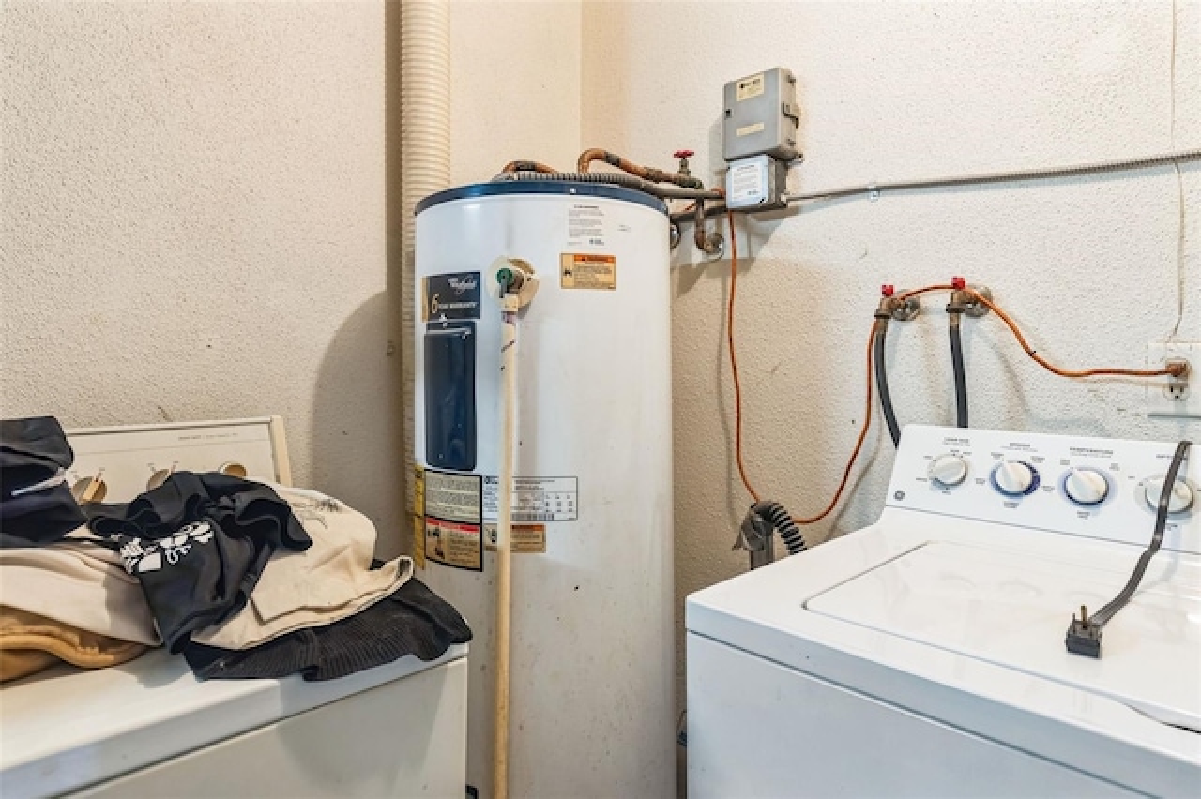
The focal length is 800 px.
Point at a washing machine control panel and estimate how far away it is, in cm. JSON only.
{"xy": [1049, 481], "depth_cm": 128.8}
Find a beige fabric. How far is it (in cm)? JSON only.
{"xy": [312, 576], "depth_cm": 111.0}
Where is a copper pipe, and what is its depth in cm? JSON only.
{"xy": [637, 169], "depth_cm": 181.2}
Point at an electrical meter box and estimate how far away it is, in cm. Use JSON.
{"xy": [760, 117], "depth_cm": 173.7}
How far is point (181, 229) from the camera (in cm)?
146.7
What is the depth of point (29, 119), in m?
1.305
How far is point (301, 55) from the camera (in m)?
1.613
